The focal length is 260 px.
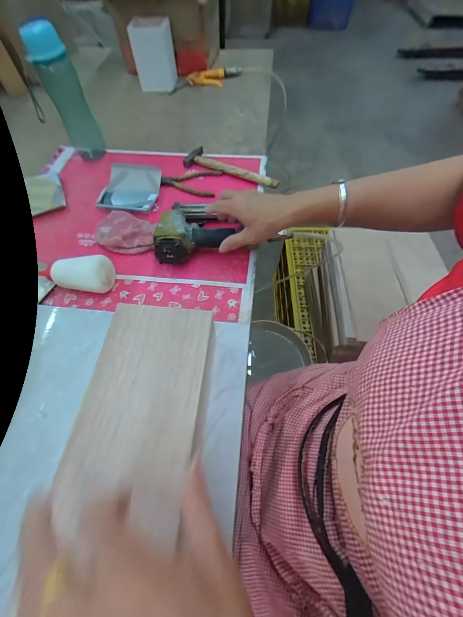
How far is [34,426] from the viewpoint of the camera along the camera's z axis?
0.348m

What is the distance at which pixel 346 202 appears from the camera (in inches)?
14.35

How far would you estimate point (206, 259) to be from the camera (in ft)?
1.663

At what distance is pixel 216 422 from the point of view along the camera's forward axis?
1.124ft

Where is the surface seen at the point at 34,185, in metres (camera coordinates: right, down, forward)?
(-0.454, -0.280, 0.606)

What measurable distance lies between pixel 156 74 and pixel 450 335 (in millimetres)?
1101

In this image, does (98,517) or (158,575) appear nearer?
(158,575)

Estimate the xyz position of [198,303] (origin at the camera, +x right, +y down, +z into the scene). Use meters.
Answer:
(-0.059, -0.007, 0.460)

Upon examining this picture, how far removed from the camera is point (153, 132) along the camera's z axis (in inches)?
30.50

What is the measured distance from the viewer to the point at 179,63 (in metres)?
0.928

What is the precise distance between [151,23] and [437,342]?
3.778ft

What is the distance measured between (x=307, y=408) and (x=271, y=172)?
5.287ft

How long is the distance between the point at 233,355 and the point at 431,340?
0.843 ft

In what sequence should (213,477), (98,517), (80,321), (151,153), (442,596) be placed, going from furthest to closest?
(151,153), (80,321), (213,477), (98,517), (442,596)

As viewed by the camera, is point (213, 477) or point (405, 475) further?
point (213, 477)

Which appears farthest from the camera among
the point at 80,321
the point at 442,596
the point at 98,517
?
the point at 80,321

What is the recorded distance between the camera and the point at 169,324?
319mm

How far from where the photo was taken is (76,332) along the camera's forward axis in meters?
0.416

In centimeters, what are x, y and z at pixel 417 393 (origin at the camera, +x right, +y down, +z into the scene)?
(12.0, 5.6, 16.9)

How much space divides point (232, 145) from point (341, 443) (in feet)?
2.425

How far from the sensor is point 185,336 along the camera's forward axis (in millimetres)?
314

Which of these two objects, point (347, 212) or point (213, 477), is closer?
point (213, 477)

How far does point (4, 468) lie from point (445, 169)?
0.659m
